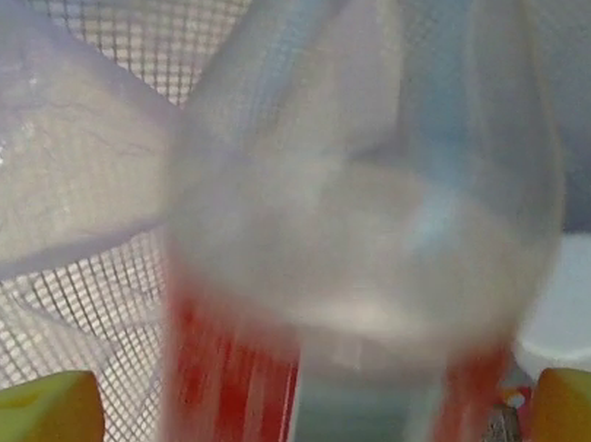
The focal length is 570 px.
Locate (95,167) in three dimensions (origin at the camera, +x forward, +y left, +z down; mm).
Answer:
(133, 46, -13)

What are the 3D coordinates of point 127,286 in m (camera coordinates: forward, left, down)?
(0.166, 0.048, 0.019)

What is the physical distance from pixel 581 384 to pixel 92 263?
0.385ft

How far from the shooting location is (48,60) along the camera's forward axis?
0.112m

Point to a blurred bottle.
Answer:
(365, 256)

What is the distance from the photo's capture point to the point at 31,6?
0.104 m

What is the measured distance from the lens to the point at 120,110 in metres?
0.129

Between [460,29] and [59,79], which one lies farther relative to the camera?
[460,29]

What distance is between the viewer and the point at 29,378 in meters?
0.146

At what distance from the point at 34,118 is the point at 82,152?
0.051ft

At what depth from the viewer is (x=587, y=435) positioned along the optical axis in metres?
0.078

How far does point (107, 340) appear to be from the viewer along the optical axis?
6.75 inches

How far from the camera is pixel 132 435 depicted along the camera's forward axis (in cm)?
19.0

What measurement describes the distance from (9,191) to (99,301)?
51 millimetres

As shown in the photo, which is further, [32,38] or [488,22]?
[488,22]

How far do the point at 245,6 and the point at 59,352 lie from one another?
0.334ft

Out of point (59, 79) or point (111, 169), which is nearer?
point (59, 79)

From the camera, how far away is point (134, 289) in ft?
0.556
